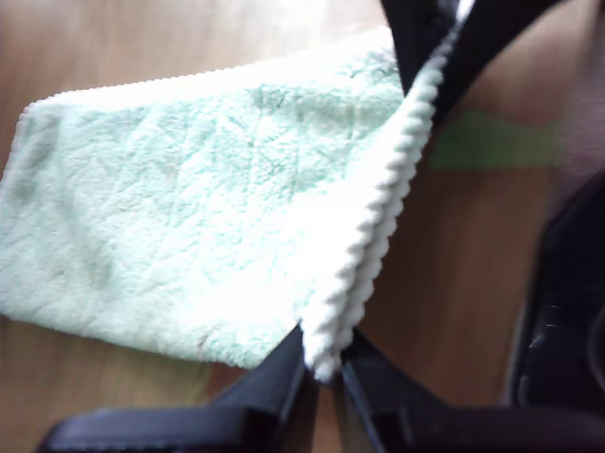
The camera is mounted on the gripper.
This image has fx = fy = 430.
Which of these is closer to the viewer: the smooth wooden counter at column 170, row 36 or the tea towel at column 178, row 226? That's the tea towel.
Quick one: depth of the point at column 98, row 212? Somewhere near 23.0 cm.
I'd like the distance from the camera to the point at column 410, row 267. Approximately 15.4 cm.
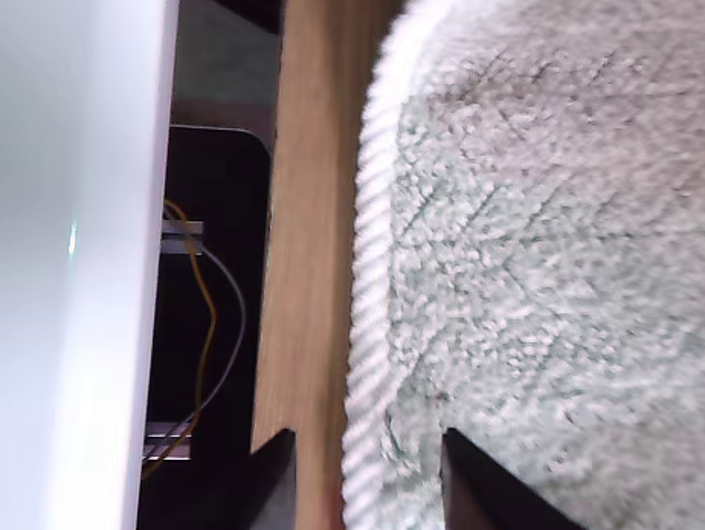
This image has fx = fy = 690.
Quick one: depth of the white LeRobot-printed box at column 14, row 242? Somewhere near 18.8 cm.
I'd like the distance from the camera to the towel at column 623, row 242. Approximately 19.1 cm.
